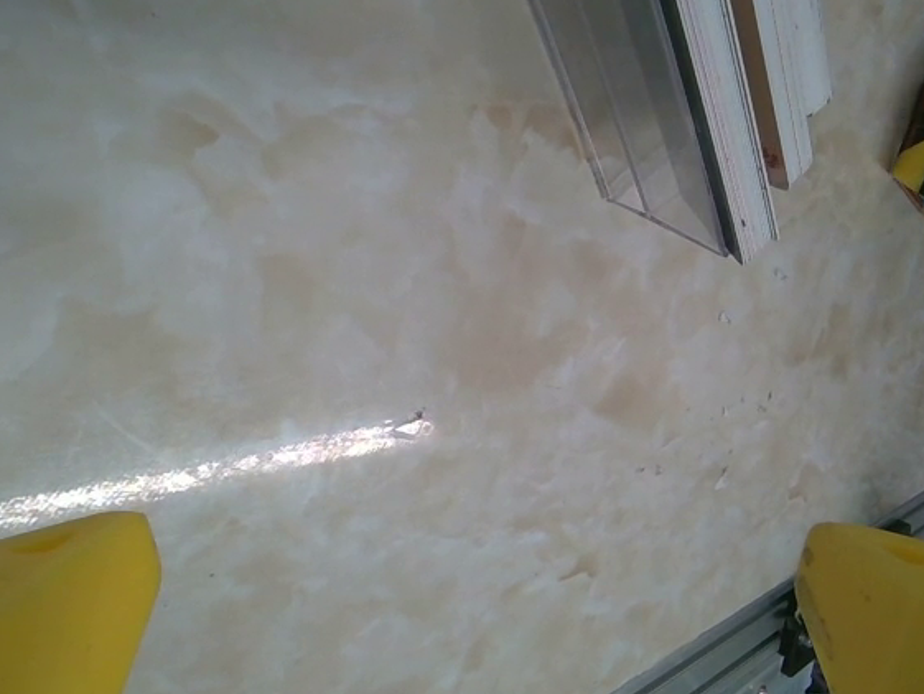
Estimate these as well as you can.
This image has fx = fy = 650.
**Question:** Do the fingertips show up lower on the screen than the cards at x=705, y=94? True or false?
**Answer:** True.

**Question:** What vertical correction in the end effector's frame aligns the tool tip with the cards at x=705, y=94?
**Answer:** 5.1 cm up.

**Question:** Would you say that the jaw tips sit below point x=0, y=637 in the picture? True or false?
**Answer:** False.

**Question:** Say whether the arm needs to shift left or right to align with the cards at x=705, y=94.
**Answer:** Right.

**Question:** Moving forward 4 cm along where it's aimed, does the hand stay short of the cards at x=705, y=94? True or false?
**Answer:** True.

